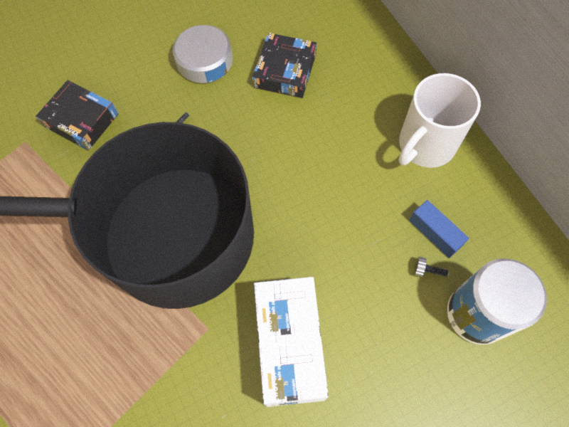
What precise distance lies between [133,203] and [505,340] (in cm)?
49.9

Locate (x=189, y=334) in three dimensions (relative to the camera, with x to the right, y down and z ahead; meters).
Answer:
(-0.115, 0.146, 0.631)

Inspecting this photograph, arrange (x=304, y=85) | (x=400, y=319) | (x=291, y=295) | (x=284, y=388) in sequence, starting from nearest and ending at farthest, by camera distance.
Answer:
(x=284, y=388) < (x=291, y=295) < (x=400, y=319) < (x=304, y=85)

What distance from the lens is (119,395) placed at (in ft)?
1.985

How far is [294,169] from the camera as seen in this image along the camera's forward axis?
28.14 inches

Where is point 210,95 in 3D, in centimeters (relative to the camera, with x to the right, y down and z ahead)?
(-10.8, -17.3, 76.5)

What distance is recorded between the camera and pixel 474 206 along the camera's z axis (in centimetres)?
68.8

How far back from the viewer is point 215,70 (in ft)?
2.465

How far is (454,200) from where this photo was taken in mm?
692

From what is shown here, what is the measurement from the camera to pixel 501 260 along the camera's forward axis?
54.7 cm

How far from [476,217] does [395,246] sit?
11.7 cm

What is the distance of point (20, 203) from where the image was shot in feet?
1.856

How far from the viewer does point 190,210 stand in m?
0.689

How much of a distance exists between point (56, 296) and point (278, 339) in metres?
0.297

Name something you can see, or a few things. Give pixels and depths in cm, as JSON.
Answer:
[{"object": "can", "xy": [203, 53], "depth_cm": 75.1}, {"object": "box", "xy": [284, 65], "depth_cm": 75.0}]

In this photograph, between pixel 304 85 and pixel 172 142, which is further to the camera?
pixel 304 85

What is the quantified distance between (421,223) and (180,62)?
406 mm

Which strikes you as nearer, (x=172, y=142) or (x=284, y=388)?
(x=284, y=388)
